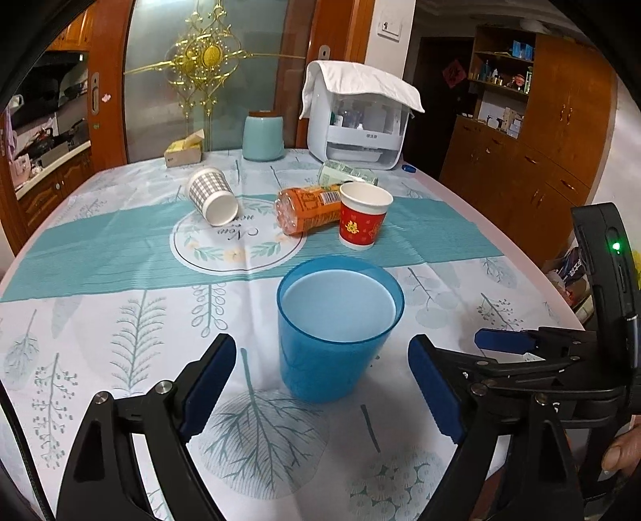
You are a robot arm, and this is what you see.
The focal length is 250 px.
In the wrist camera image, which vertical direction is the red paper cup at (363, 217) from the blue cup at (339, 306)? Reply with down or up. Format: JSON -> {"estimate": "up"}
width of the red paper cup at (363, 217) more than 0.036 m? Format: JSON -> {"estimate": true}
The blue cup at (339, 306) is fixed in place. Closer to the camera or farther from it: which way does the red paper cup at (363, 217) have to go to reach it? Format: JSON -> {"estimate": "closer"}
